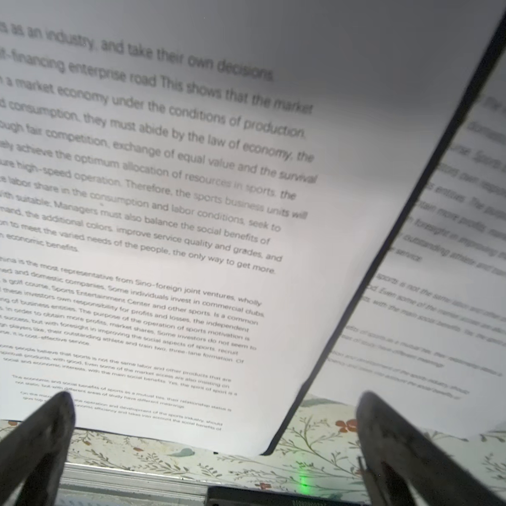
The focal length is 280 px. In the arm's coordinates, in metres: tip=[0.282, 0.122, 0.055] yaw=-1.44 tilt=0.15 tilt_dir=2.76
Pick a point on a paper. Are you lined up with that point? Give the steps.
Paper: at (128, 187)
Spot straight below the gripper: (222, 300)
Offset right in the image: about -0.034 m
Offset up in the image: about 0.054 m
Image right, in the arm's axes = (cos(yaw), sin(yaw)) = (cos(-1.44), sin(-1.44)) = (0.130, -0.991)
Image up, in the arm's axes = (-sin(yaw), cos(yaw)) = (0.991, 0.130)
Move = offset right * image right + offset up * image up = -0.034 * (0.130, -0.991) + 0.054 * (0.991, 0.130) = (0.049, 0.041) m
Target = tip + move = (0.282, 0.122) + (0.049, 0.041) = (0.331, 0.163) m
Length of the move = sqrt(0.049^2 + 0.041^2) = 0.064 m
Lined up (within 0.02 m)? 0.064 >= 0.02, so no
